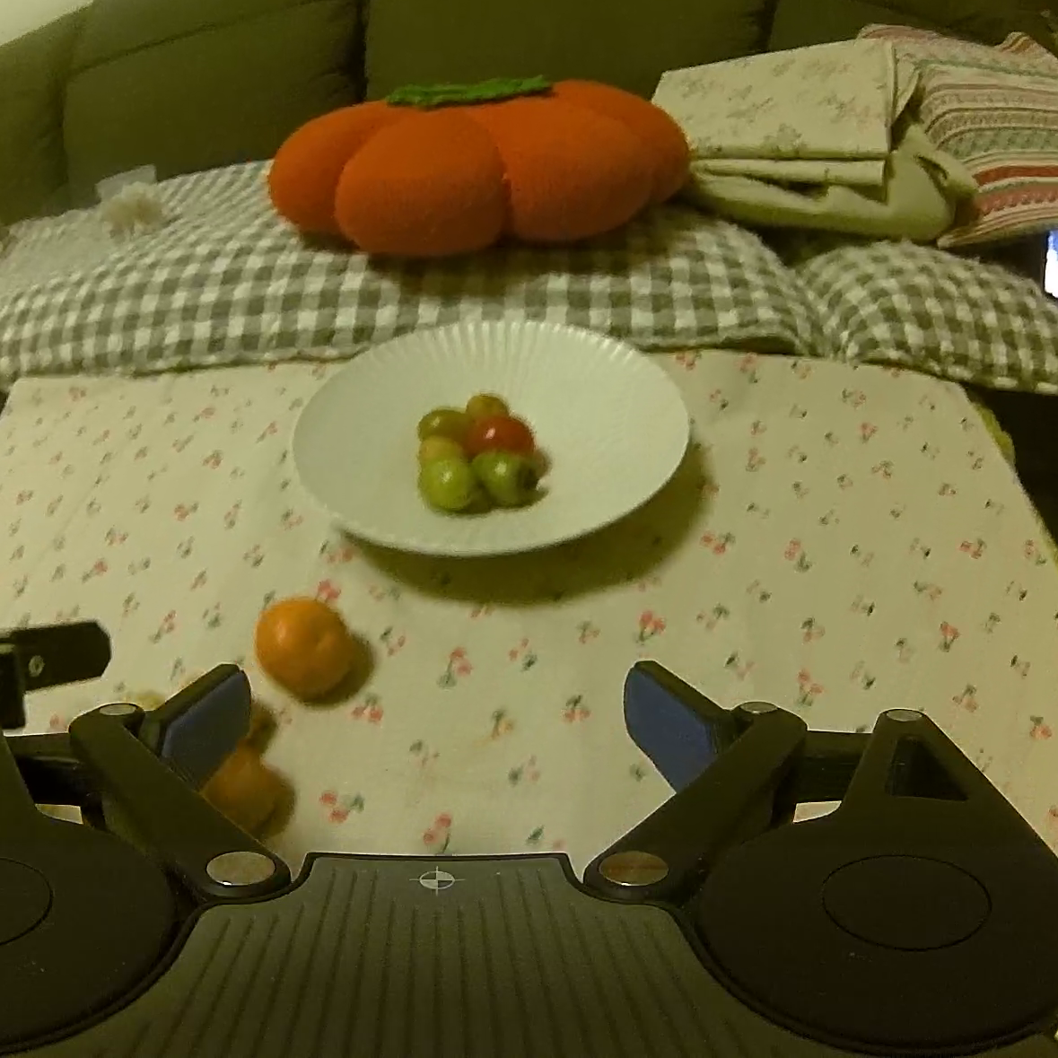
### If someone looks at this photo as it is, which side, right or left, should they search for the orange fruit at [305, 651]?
Left

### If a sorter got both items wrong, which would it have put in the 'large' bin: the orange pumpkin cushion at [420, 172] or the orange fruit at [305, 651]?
The orange fruit

